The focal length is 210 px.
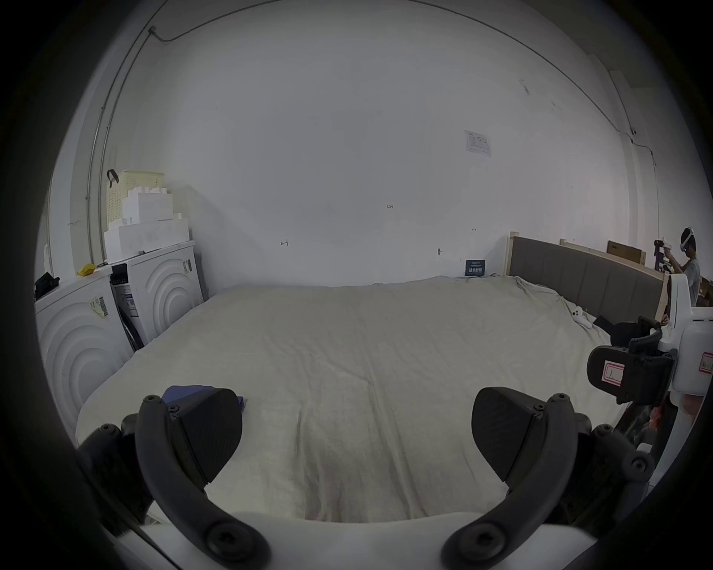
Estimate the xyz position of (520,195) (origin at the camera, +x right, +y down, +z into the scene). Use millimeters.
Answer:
(1293, -716, 1239)

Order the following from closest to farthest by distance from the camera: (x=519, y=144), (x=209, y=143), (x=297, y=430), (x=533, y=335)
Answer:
(x=297, y=430)
(x=533, y=335)
(x=209, y=143)
(x=519, y=144)

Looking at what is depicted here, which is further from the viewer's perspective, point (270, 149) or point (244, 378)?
point (270, 149)

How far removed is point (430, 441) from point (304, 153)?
1.405m

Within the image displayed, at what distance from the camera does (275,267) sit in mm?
1266

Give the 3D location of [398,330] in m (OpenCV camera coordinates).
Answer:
(0.145, 0.159, 0.719)

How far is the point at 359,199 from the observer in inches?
46.79

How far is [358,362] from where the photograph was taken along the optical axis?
0.563 m

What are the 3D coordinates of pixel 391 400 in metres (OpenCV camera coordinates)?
(0.077, 0.259, 0.428)

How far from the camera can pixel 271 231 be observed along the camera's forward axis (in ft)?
3.932

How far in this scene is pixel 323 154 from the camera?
1.090m

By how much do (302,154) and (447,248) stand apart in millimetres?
1102

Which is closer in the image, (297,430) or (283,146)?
(297,430)

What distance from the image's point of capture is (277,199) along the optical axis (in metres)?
1.145

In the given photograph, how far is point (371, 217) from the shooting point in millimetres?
1228

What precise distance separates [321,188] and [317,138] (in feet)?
1.071

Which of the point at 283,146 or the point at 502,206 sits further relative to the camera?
the point at 502,206

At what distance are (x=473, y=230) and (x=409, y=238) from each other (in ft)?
1.626

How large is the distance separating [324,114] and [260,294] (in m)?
1.150

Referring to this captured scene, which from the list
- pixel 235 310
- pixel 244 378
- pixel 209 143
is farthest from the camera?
pixel 209 143

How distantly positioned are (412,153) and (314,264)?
37.00 inches

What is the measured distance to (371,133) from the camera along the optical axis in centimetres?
106.6

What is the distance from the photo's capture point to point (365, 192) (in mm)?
1179
